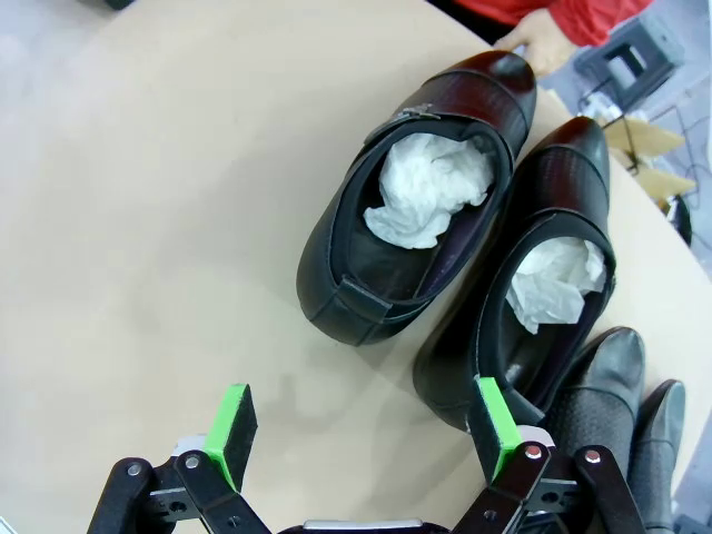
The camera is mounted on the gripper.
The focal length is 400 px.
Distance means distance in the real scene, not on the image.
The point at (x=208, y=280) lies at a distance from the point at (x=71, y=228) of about 11.5 cm.
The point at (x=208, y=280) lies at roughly 25.0 cm from the camera.
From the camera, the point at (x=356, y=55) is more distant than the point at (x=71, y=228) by 5.7 cm.
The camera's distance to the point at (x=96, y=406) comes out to 22.4 cm.
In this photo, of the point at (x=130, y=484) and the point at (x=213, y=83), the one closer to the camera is the point at (x=130, y=484).
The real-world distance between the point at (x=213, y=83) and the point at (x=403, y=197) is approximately 17.6 cm.
